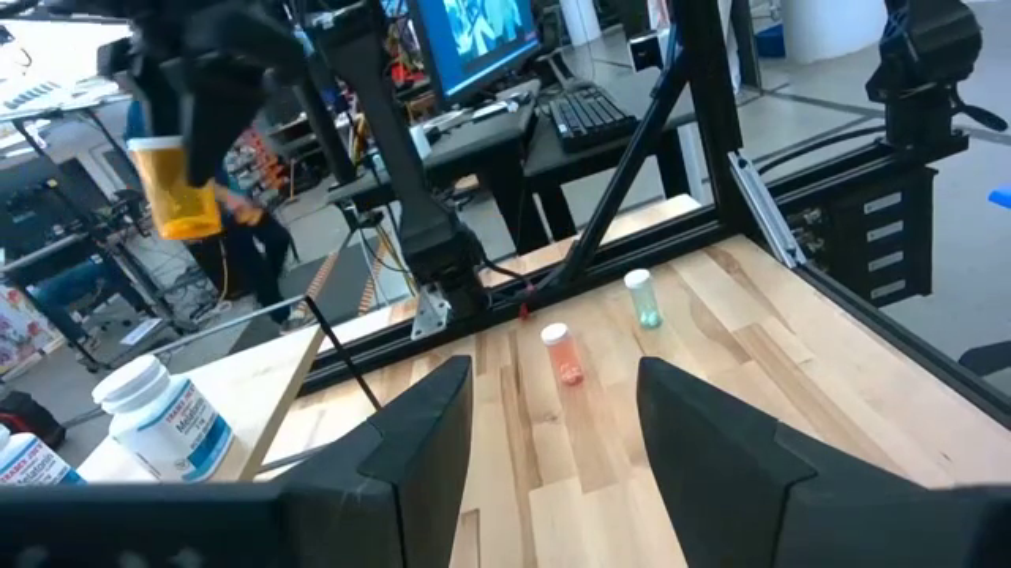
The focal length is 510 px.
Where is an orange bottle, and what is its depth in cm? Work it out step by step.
Position in the image: (179, 186)
Edge pixels: (160, 137), (194, 239)
Size in pixels = sqrt((194 - 160)^2 + (239 - 137)^2) = 108 px
Actual size ≈ 6.7 cm
Depth = focal length * actual size / size in pixels = 510 * 6.7 / 108 = 31.6 cm
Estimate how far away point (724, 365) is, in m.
0.459
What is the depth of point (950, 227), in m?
1.655
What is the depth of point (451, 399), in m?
0.083
